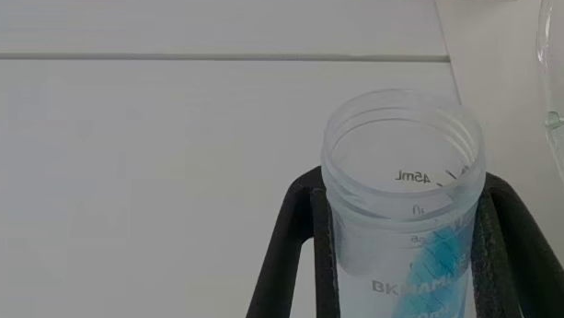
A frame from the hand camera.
What's the camera's distance to the surface at (x=33, y=183) in cm? Format: JSON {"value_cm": 36.0}
How far does the camera sit from the surface at (x=166, y=242) in cm? Format: JSON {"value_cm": 35.3}
Quick one: depth of the surface at (x=84, y=3) in cm? Format: JSON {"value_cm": 42.2}
how far away is the surface at (x=214, y=252) from the camera in this shot
In cm, please. Format: JSON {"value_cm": 35.3}
I want to know how far the surface at (x=244, y=98) is from the camera. In cm, please. Format: JSON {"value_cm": 40.5}
Say whether the surface at (x=212, y=302) is located less than 20 cm from the camera that shot this. Format: JSON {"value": false}
What is the distance between the camera and the surface at (x=255, y=86) in cm? Format: JSON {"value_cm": 41.1}
Next, the distance between the surface at (x=214, y=252) and the surface at (x=84, y=3). In cm, please. Format: JSON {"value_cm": 19.3}
